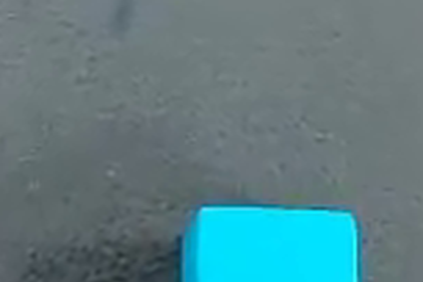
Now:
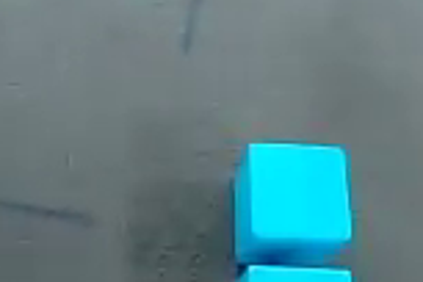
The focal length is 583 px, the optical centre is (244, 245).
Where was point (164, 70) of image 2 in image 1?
[85, 56]
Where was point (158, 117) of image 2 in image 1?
[72, 133]
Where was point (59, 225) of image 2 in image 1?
out of view
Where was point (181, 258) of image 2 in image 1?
out of view
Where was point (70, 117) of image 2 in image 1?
out of view
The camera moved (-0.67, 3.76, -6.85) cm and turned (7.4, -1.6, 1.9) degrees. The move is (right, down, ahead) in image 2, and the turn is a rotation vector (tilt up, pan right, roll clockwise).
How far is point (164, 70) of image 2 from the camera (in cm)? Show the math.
Match in image 1: (85, 56)
Lens distortion: too large to triangulate
Depth by eye ≈ 20.9 cm
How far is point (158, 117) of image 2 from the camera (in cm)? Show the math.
Match in image 1: (72, 133)
Lens distortion: too large to triangulate
Depth by eye ≈ 20.3 cm
